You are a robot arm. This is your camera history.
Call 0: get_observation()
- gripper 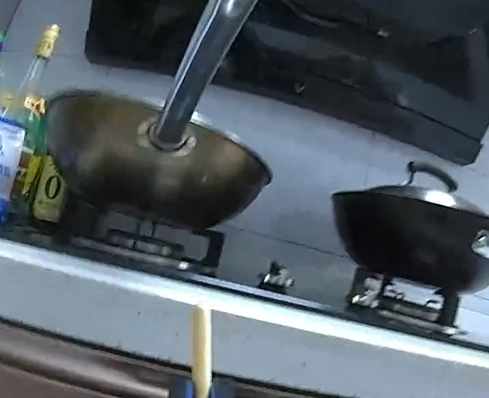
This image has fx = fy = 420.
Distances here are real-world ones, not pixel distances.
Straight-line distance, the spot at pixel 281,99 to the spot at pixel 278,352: 27.3 in.
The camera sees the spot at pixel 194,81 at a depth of 13.7 in.
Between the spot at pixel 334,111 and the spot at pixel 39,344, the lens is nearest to the spot at pixel 39,344.
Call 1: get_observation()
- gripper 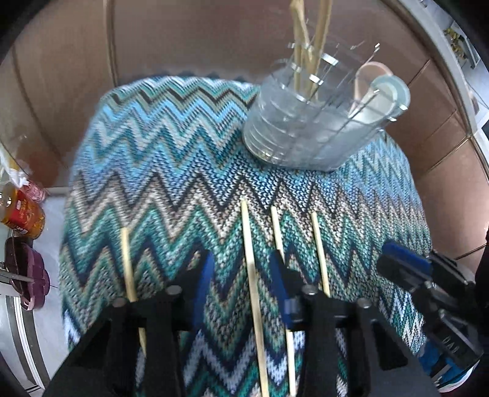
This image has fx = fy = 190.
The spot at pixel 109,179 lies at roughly 5.6 in from the camera.
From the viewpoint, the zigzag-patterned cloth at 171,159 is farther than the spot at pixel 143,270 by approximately 1.8 in.
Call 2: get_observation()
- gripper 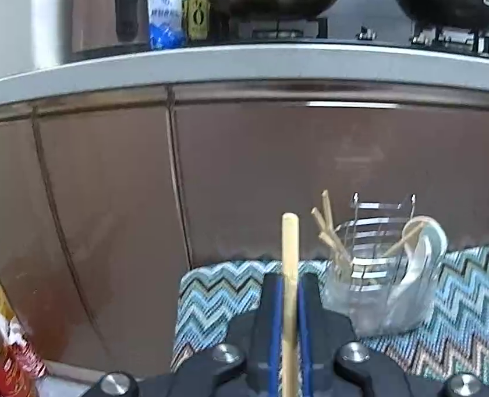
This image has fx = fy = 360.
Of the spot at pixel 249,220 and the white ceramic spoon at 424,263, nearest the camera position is the white ceramic spoon at 424,263.
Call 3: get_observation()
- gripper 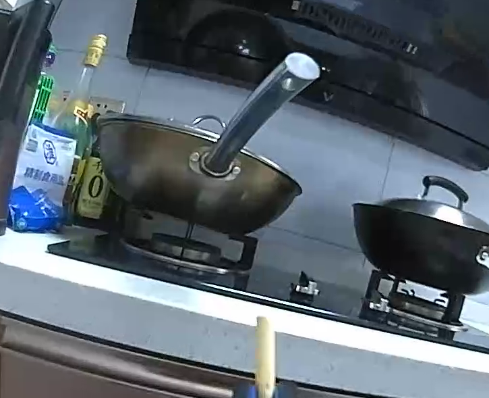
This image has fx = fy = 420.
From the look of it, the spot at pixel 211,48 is 33.7 in from the camera.
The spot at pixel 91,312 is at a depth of 12.7 in.
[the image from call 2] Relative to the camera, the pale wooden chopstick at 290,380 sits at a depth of 4.5 in.
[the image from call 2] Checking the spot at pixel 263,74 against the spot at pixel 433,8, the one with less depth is the spot at pixel 263,74.
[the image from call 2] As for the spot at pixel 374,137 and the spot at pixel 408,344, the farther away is the spot at pixel 374,137.
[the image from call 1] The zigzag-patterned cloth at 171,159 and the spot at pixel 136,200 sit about 2.1 in from each other.
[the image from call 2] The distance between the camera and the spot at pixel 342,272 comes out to 15.1 in.
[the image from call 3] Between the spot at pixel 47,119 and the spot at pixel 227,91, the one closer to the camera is the spot at pixel 47,119.
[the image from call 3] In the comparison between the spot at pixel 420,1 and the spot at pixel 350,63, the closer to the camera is the spot at pixel 420,1.
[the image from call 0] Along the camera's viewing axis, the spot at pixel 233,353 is 10.2 in out.
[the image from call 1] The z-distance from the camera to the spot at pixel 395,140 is 12.8 in.
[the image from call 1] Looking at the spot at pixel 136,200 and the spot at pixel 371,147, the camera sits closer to the spot at pixel 136,200.
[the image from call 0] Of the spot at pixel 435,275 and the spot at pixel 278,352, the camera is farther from the spot at pixel 435,275.
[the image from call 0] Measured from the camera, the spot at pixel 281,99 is 34.6 in away.
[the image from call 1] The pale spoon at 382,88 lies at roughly 4.7 in from the camera.
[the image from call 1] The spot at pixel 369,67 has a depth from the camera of 4.7 in.
